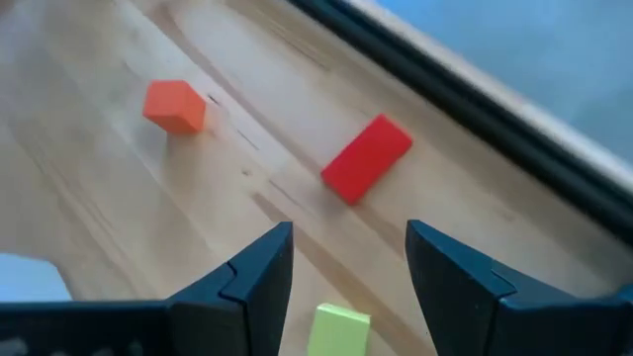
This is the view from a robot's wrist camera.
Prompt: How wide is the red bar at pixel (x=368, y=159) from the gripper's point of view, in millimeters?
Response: 31 millimeters.

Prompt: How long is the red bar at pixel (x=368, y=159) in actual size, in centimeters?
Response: 6.4 centimeters.

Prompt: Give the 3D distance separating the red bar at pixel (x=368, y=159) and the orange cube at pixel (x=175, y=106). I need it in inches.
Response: 5.7 inches.

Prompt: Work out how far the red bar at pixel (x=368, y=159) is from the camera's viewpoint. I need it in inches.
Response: 8.5 inches.

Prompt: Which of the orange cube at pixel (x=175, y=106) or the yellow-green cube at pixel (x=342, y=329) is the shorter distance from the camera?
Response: The yellow-green cube.

